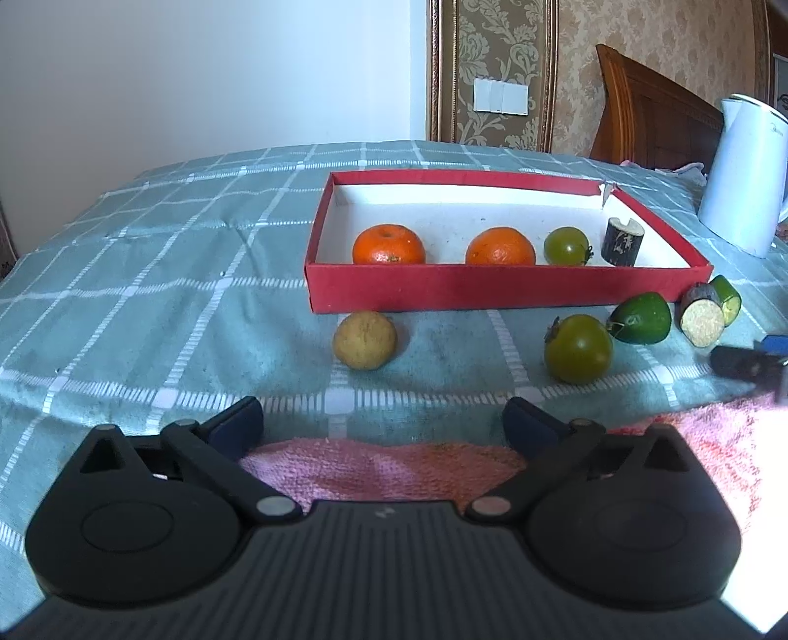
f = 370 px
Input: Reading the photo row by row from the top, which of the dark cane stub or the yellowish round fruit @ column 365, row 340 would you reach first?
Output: the dark cane stub
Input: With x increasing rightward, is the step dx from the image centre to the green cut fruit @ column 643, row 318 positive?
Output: yes
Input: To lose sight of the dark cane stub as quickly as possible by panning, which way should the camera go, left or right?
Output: left
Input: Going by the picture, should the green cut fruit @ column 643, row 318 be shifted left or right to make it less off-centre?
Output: left
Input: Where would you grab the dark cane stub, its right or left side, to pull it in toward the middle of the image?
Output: left
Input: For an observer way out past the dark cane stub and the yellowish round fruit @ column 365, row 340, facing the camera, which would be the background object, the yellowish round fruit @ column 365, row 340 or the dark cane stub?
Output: the yellowish round fruit
